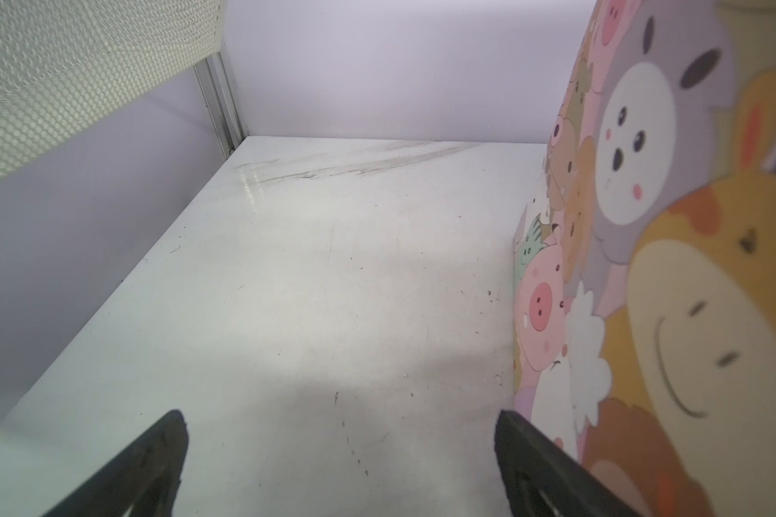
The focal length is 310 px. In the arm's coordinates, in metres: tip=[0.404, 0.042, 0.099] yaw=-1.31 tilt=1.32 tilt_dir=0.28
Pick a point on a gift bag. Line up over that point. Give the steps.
Gift bag: at (653, 223)
Going straight down, the gripper lands at: (360, 498)
Error right in the picture: about 0.081 m
Error up in the picture: about 0.024 m
Picture right, in the arm's axes = (cos(yaw), sin(yaw)) = (cos(-1.31), sin(-1.31)) = (0.258, -0.966)
Picture up, in the arm's axes = (-sin(yaw), cos(yaw)) = (0.966, 0.258)
Move = error right * picture right + error up * picture up = 0.081 * (0.258, -0.966) + 0.024 * (0.966, 0.258) = (0.044, -0.072) m
New position = tip + move = (0.404, 0.042) + (0.044, -0.072) = (0.448, -0.030) m
Distance to move = sqrt(0.044^2 + (-0.072)^2) = 0.084 m
Lined up already (within 0.02 m)? 0.084 >= 0.02, so no
